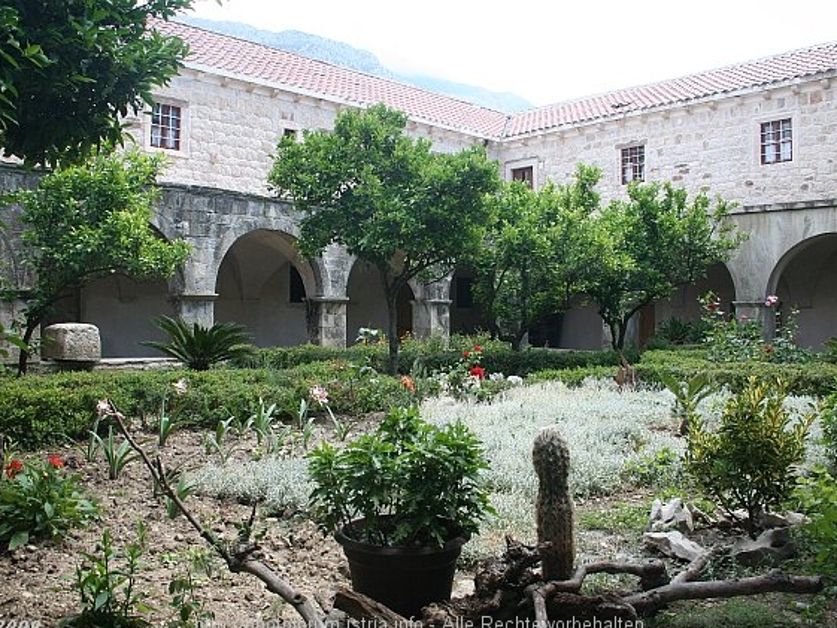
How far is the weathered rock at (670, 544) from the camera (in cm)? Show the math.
Edges: (645, 532), (700, 556)
Actual size ~ 30.5 cm
Size in pixels = sqrt((700 - 645)**2 + (556 - 532)**2) = 60 px
Focal length ~ 760 px
Distance = focal length * actual size / size in pixels = 760 * 30.5 / 60 = 386.3 cm
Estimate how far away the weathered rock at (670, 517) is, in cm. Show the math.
Edges: (646, 525), (694, 525)
Actual size ~ 26.6 cm
Size in pixels = 694 - 646 = 48 px
Distance = focal length * actual size / size in pixels = 760 * 26.6 / 48 = 421.2 cm
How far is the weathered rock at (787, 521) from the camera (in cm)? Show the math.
Edges: (760, 521), (808, 518)
Actual size ~ 25.7 cm
Size in pixels = sqrt((808 - 760)**2 + (521 - 518)**2) = 48 px
Distance = focal length * actual size / size in pixels = 760 * 25.7 / 48 = 406.9 cm
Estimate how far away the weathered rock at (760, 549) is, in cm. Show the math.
Edges: (734, 560), (793, 538)
Actual size ~ 30.5 cm
Size in pixels = sqrt((793 - 734)**2 + (560 - 538)**2) = 63 px
Distance = focal length * actual size / size in pixels = 760 * 30.5 / 63 = 367.9 cm
